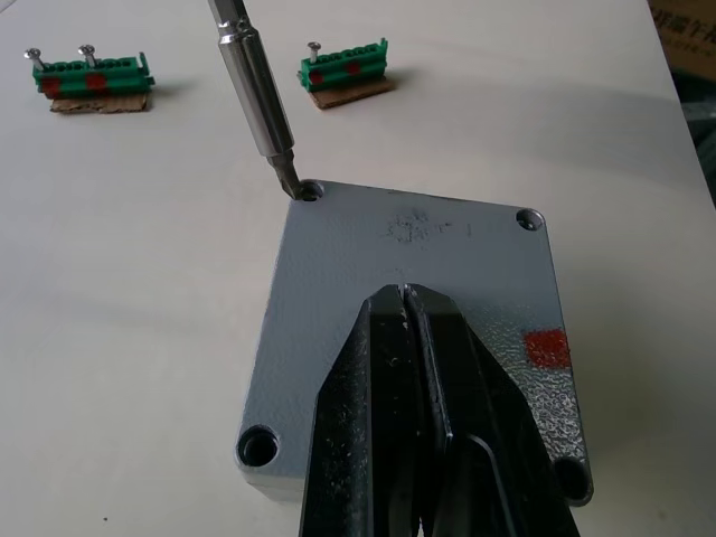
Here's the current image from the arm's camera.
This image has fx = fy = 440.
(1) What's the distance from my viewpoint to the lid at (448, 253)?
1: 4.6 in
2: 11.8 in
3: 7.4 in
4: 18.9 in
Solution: 1
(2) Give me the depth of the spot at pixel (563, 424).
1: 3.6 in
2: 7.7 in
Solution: 1
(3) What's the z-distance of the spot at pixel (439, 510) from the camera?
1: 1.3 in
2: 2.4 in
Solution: 2
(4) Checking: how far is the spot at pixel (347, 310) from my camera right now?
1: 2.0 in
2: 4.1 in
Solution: 2
